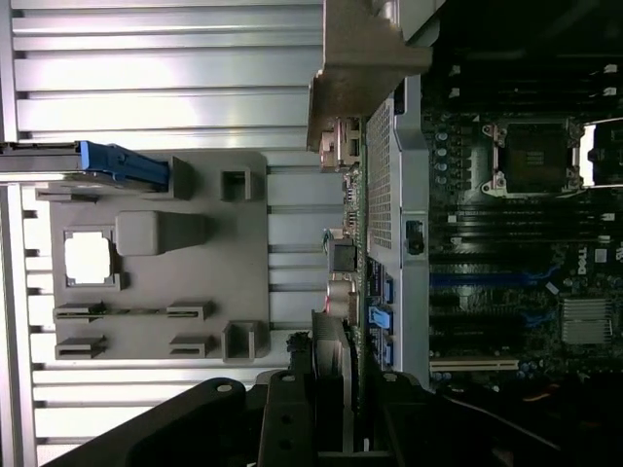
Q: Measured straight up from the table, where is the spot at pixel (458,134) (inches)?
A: roughly 0.6 in
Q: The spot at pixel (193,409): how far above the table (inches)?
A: roughly 11.8 in
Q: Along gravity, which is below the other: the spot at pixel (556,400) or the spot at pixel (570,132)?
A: the spot at pixel (570,132)
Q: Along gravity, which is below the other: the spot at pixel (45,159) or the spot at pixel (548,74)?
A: the spot at pixel (548,74)
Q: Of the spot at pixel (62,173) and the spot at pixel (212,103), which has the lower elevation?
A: the spot at pixel (212,103)
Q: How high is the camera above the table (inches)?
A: roughly 15.2 in
